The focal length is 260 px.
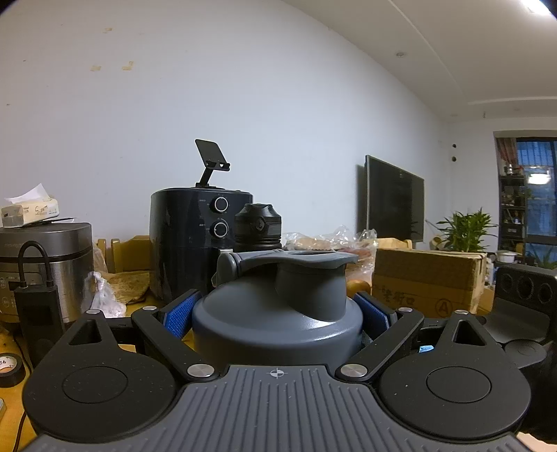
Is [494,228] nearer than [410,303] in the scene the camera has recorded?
No

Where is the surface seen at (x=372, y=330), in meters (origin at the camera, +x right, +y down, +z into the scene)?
(0.045, 0.045, 0.110)

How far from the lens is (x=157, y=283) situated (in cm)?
56.6

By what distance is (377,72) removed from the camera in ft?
5.620

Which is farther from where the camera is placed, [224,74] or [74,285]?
[224,74]

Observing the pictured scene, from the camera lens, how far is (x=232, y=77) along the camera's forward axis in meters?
1.022

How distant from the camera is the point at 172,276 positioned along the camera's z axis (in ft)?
1.777

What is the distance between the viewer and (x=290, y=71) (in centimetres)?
120.8

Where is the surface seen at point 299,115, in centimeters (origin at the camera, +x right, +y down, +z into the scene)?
(12.2, -62.6, 126.3)

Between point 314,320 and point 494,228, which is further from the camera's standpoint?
point 494,228

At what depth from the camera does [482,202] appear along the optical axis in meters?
2.375

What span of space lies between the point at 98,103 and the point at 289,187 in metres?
0.943

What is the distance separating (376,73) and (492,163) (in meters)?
1.920

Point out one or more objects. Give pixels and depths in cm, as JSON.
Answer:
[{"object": "grey container", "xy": [279, 320], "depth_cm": 9.3}, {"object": "cardboard box", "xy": [428, 278], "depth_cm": 44.0}, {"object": "flip lid", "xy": [296, 259], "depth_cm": 9.6}]

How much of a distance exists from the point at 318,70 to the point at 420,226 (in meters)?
1.508

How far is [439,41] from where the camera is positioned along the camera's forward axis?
4.127 ft

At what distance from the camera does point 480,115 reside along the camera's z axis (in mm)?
2180

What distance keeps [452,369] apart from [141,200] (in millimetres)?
982
